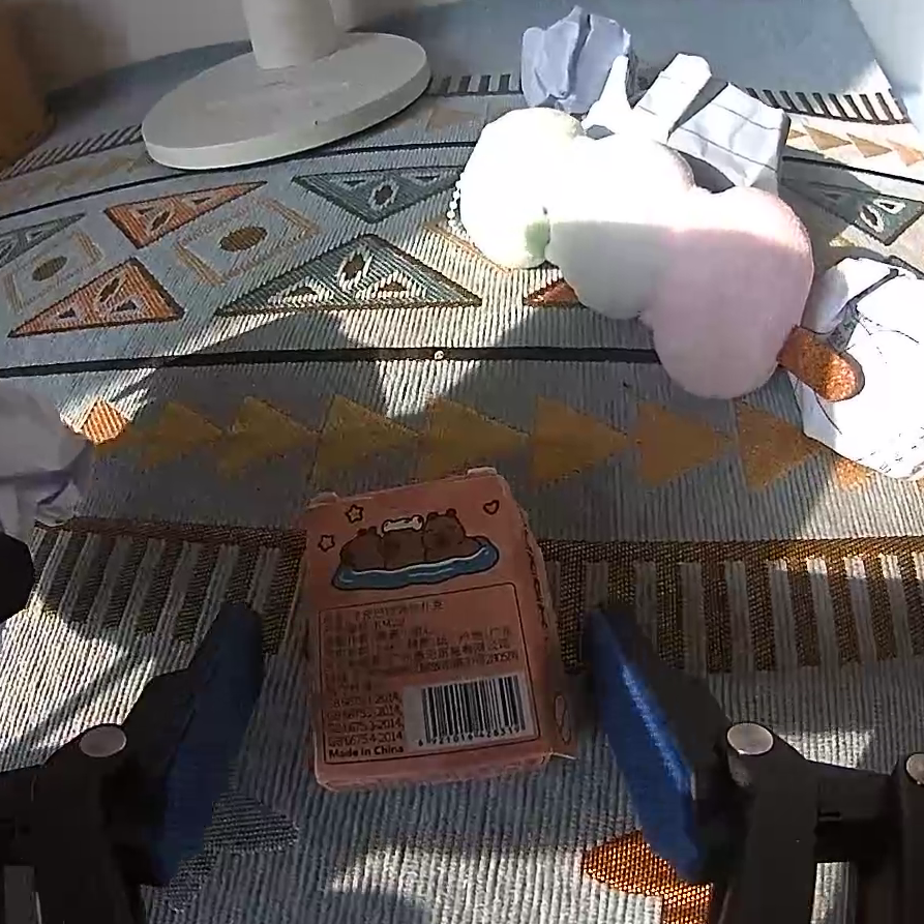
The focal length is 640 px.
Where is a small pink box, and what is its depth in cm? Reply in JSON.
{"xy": [433, 628], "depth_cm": 10.7}
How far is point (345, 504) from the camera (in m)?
0.12
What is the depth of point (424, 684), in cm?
10.1
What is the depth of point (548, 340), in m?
0.17
